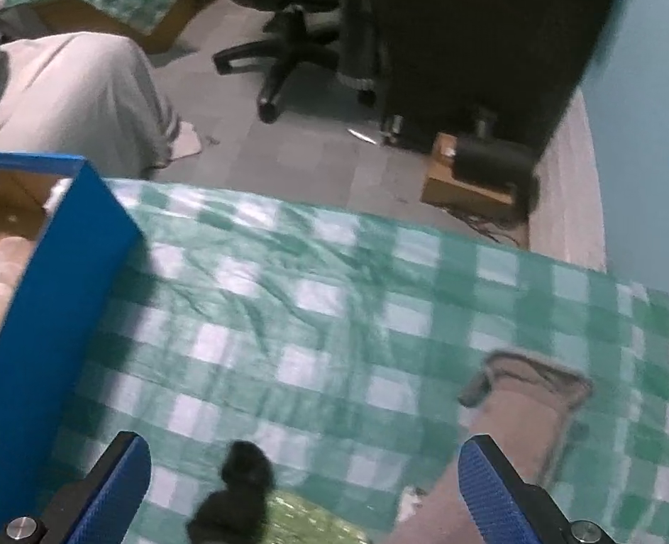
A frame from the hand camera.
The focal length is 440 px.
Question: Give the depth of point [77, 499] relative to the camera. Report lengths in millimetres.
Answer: I'd estimate 73 mm.

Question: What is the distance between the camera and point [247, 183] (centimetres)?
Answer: About 126.7 cm from the camera.

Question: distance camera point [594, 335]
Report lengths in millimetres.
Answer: Close to 322 mm.

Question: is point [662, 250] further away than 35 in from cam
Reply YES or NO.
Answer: NO.

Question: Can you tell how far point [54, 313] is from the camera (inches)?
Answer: Point [54, 313] sits about 11.0 in away.

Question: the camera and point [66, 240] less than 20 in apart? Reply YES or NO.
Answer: YES.

